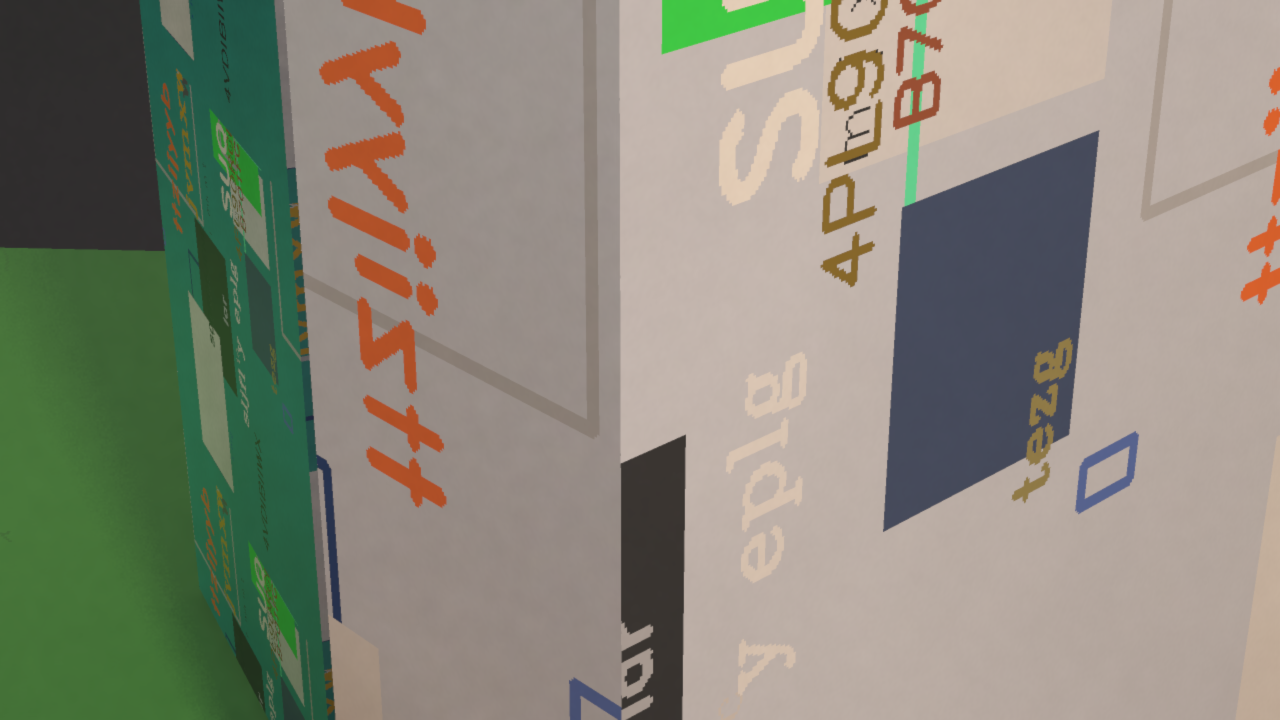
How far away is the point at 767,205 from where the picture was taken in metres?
0.22

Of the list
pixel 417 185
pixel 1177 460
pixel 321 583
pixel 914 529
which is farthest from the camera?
pixel 321 583

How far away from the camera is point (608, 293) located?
211mm

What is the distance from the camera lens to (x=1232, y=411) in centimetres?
30.2

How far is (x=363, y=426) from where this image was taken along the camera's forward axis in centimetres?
25.3

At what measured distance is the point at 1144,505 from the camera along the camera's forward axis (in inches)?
11.58

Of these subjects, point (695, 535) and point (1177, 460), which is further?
point (1177, 460)

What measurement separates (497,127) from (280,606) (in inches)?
6.05

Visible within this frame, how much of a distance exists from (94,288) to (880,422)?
1.088 ft

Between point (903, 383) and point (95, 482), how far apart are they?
0.818 feet

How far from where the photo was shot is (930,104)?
0.23 metres

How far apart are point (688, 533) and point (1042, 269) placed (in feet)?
0.19

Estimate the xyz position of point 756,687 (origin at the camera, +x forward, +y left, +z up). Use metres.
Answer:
(0.247, -0.013, -0.036)

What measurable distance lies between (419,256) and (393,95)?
0.057ft

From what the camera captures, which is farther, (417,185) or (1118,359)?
(1118,359)

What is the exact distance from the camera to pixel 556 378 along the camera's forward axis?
0.22 m

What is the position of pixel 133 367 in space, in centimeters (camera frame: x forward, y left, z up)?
(49.8, 11.4, -0.2)

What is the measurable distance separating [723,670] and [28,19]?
551 mm

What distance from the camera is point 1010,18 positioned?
0.781ft

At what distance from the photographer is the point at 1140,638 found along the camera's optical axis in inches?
12.04

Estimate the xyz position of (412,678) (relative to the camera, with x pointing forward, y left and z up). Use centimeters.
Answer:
(26.2, 2.7, -3.8)

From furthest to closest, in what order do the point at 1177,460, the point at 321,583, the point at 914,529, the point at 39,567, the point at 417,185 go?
1. the point at 39,567
2. the point at 321,583
3. the point at 1177,460
4. the point at 914,529
5. the point at 417,185
